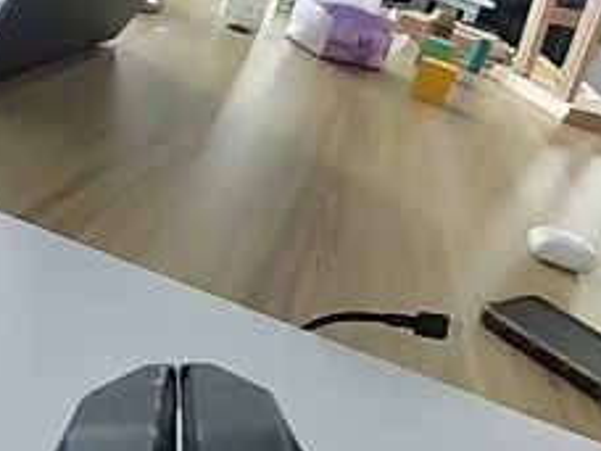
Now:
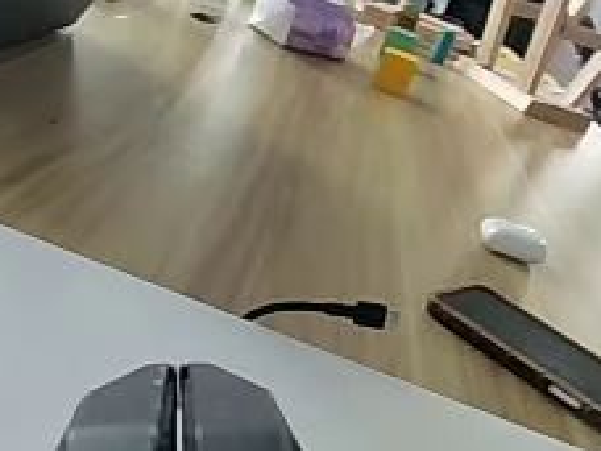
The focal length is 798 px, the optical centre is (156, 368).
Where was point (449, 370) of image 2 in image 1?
[507, 380]
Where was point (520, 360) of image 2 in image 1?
[578, 370]
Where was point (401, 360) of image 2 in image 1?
[461, 370]
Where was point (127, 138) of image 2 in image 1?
[175, 149]
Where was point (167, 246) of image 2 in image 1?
[220, 256]
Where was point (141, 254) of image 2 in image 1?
[195, 264]
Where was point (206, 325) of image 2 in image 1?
[265, 334]
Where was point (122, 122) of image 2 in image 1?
[169, 133]
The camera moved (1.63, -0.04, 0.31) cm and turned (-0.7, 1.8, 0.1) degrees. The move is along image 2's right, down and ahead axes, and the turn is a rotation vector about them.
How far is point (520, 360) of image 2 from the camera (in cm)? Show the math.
In image 1: (578, 370)
Lens distortion: small
With the camera's turn undone = (578, 370) rotated by (0.7, -1.8, -0.1) degrees = (546, 360)
Shift in x = 546 - 520 = 26 px
Pixels from centre = 546 - 156 = 390 px
Depth = (focal length * move right - pixels from centre * move ahead) / shift = (798 * 1.63 - 390 * 0.31) / 26 = (1300.74 - 120.9) / 26 = 1179.84 / 26 = 45.4 cm
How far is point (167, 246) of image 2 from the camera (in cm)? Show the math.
In image 1: (220, 256)
Lens distortion: small
With the camera's turn undone = (220, 256) rotated by (0.7, -1.8, -0.1) degrees = (195, 246)
Shift in x = 195 - 167 = 28 px
Pixels from centre = 195 - 156 = 39 px
Depth = (focal length * move right - pixels from centre * move ahead) / shift = (798 * 1.63 - 39 * 0.31) / 28 = (1300.74 - 12.09) / 28 = 1288.65 / 28 = 46.0 cm
